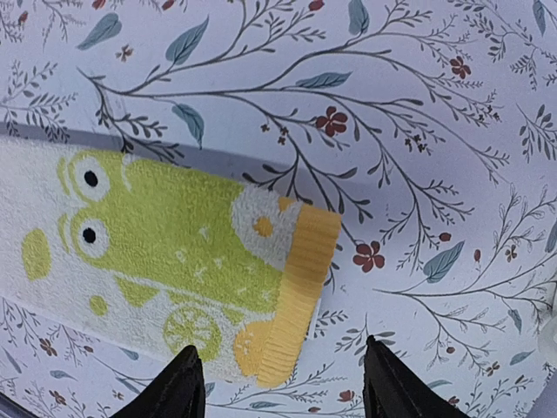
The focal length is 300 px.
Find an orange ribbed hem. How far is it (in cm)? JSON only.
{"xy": [318, 226], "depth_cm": 13.0}
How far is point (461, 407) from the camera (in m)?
0.18
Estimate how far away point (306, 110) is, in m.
0.15
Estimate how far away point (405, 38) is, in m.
0.14
